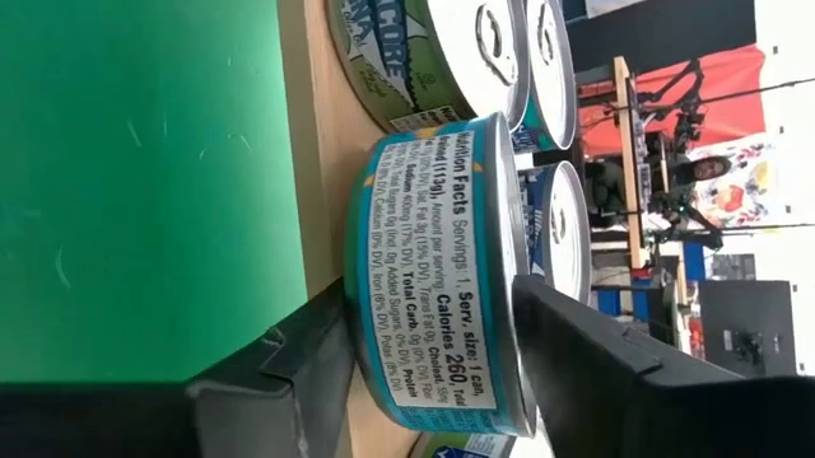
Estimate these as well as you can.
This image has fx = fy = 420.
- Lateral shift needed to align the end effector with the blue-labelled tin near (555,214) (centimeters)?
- 5.9 centimeters to the right, more or less.
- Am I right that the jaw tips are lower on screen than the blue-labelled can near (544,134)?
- Yep.
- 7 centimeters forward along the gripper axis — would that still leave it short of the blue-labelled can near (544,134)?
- Yep.
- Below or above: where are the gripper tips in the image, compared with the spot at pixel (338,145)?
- The gripper tips appear below the spot at pixel (338,145) in the image.
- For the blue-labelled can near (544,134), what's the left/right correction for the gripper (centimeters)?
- Close to 5.2 centimeters to the right.
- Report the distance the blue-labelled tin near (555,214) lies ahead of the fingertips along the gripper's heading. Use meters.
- Looks like 0.086 meters.
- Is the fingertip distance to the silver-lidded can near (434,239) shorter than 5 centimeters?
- Yep.
